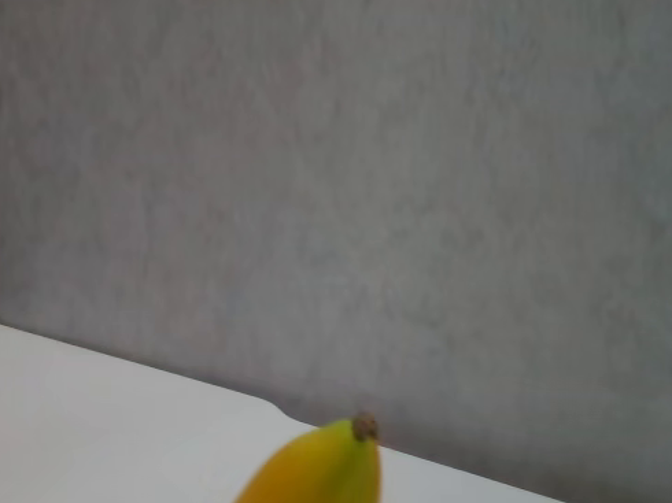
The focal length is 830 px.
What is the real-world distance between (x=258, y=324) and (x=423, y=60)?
27.2cm

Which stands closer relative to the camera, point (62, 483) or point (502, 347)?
point (62, 483)

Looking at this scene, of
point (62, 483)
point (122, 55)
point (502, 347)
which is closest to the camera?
point (62, 483)

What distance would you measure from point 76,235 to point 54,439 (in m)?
0.29

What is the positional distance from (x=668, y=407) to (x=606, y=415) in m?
0.04

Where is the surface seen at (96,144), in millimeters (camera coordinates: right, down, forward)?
(-226, -101, 811)

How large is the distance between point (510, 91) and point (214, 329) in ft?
1.14

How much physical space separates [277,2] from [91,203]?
0.28 meters

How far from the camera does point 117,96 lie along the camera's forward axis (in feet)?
2.59

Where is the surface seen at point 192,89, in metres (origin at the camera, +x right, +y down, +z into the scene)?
(-0.125, -0.142, 0.741)

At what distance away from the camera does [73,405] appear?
67.4 centimetres

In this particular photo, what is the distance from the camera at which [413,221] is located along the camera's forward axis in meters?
0.64

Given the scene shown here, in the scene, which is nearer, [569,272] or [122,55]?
[569,272]

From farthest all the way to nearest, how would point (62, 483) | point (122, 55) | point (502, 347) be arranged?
point (122, 55), point (502, 347), point (62, 483)

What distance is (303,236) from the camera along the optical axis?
700mm

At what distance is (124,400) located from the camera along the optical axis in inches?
27.44

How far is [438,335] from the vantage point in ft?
2.11

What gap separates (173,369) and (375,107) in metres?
0.32

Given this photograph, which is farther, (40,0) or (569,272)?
(40,0)

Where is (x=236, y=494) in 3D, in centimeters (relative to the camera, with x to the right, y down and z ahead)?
(-6.3, 15.3, 52.8)

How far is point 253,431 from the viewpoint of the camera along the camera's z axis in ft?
2.12

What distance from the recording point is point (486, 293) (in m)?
0.62

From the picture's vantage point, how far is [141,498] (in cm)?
51.2
